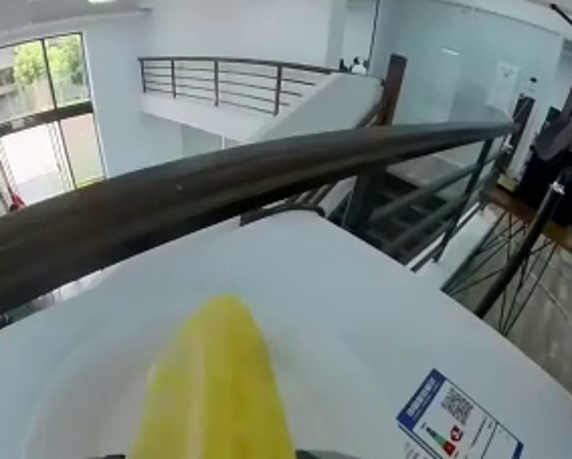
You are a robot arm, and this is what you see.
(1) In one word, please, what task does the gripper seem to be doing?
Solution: Grasping
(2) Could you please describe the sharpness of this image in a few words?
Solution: Somewhat soft and blurry
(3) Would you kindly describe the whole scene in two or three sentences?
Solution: A yellow, tapered object is in the foreground, in front of a smooth white surface with a printed label bearing a QR code. Behind it, a dark railing crosses the view, with stairs and another railed upper level beyond. Large windows on the left look out onto greenery.
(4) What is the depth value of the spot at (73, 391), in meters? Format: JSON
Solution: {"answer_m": 0.11}
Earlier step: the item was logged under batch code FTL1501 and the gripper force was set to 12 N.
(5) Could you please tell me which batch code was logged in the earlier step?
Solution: The batch code logged was FTL1501.
